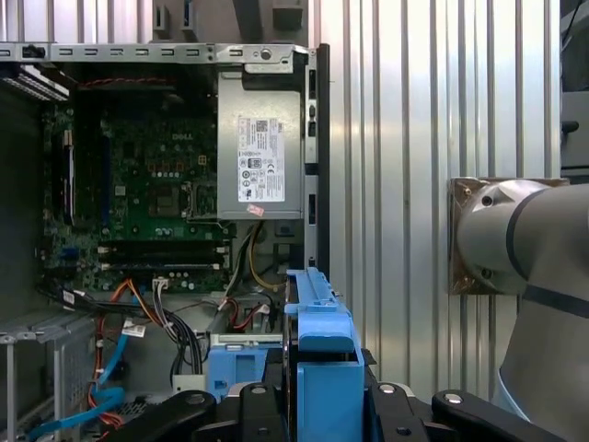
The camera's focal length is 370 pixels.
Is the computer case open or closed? Open
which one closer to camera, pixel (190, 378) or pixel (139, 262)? I'd say pixel (190, 378).
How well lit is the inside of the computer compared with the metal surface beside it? The inside of the computer is darker, while the metal surface beside it is brightly lit.
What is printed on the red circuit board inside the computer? The board is green, and it says DELL
